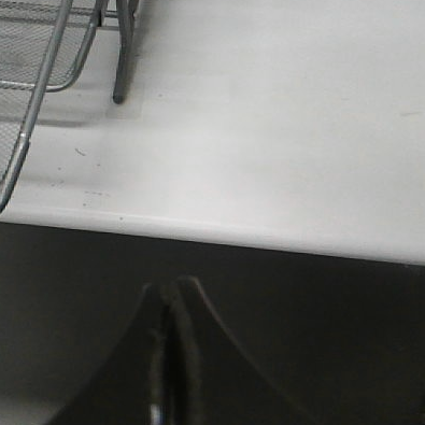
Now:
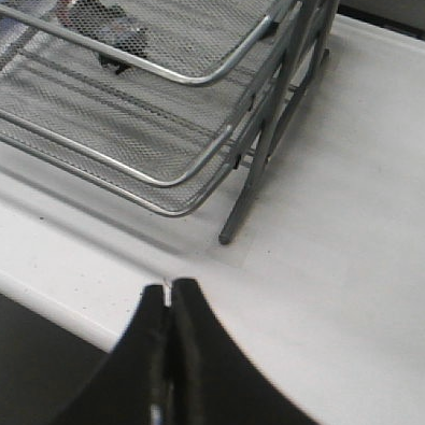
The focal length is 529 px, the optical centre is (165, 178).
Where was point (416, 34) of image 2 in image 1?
out of view
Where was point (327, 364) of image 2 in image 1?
[232, 165]
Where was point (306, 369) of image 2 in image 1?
[216, 175]
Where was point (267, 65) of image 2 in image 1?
out of view
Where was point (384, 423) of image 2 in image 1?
[288, 191]
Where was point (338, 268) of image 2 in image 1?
[222, 88]
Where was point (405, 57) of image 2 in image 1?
out of view
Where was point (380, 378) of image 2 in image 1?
[276, 160]
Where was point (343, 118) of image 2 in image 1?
out of view
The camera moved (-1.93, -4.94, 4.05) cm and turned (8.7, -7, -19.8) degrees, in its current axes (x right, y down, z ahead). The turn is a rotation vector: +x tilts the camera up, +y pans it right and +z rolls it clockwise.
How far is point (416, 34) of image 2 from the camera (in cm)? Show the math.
Same point in image 1: out of view, so can't triangulate
Depth: about 62.1 cm
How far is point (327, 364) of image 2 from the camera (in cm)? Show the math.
Same point in image 1: (232, 165)
Lens distortion: small
With the camera's turn undone = (232, 165) rotated by (-8.7, 7, 19.8) degrees = (285, 281)
Shift in y = 281 - 364 = -83 px
Pixels from centre = 281 - 178 = 103 px
Depth = (focal length * move down - pixels from centre * move ahead) / shift = (529 * (-4.94) - 103 * 4.05) / (-83) = (-2613.26 - 417.15) / (-83) = -3030.41 / (-83) = 36.5 cm
